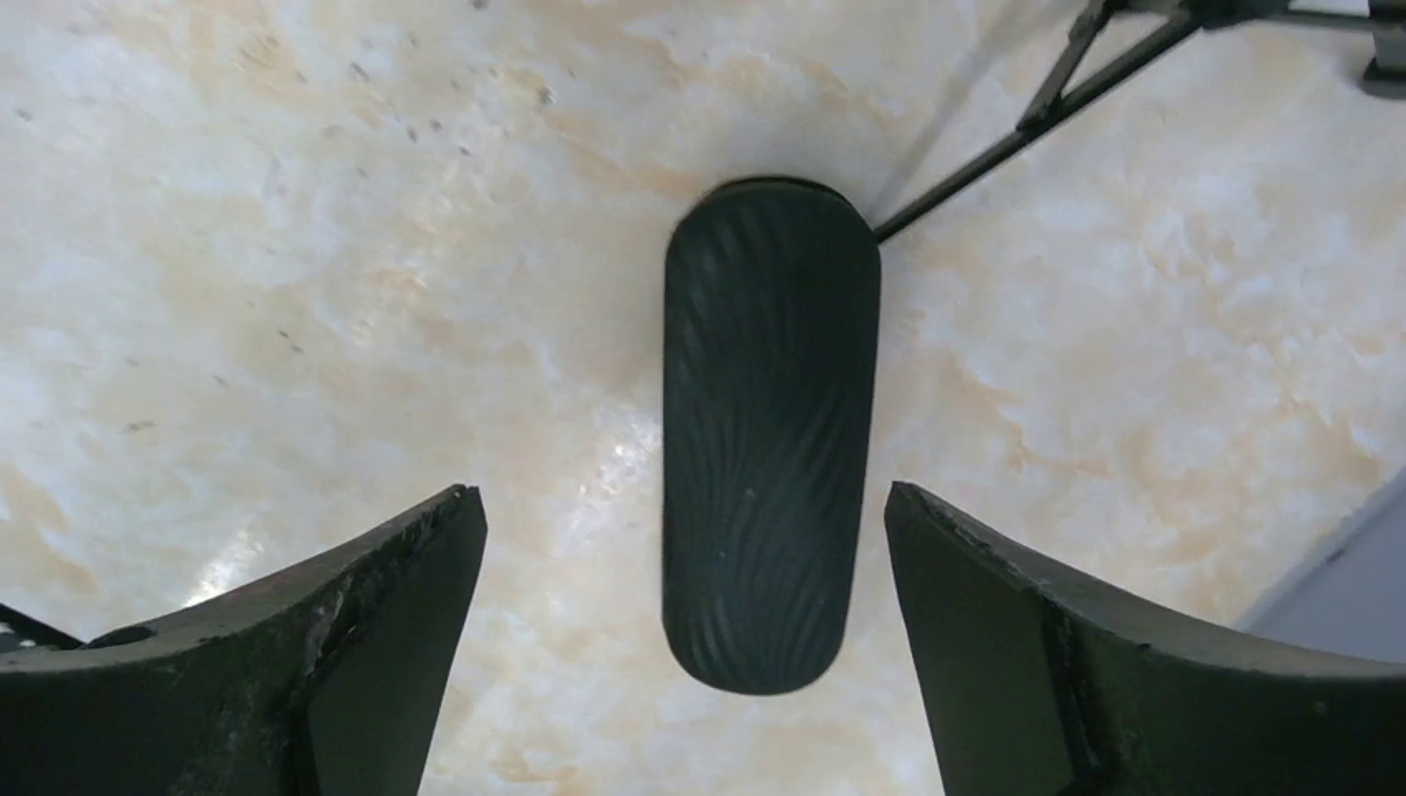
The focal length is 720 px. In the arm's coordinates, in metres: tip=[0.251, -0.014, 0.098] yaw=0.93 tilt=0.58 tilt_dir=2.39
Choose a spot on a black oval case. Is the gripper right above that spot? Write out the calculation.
Black oval case: at (770, 430)
Spot straight below the gripper: (672, 413)
Error right in the picture ~ 0.027 m
Error up in the picture ~ -0.005 m
Picture right, in the arm's axes = (cos(yaw), sin(yaw)) = (cos(0.93), sin(0.93)) = (0.598, 0.802)
Picture up, in the arm's axes = (-sin(yaw), cos(yaw)) = (-0.802, 0.598)
Move = error right * picture right + error up * picture up = 0.027 * (0.598, 0.802) + (-0.005) * (-0.802, 0.598) = (0.020, 0.019) m
Target = tip + move = (0.251, -0.014) + (0.020, 0.019) = (0.271, 0.005) m
Length of the move = sqrt(0.020**2 + 0.019**2) = 0.028 m
Lined up (within 0.02 m)? 0.028 >= 0.02, so no
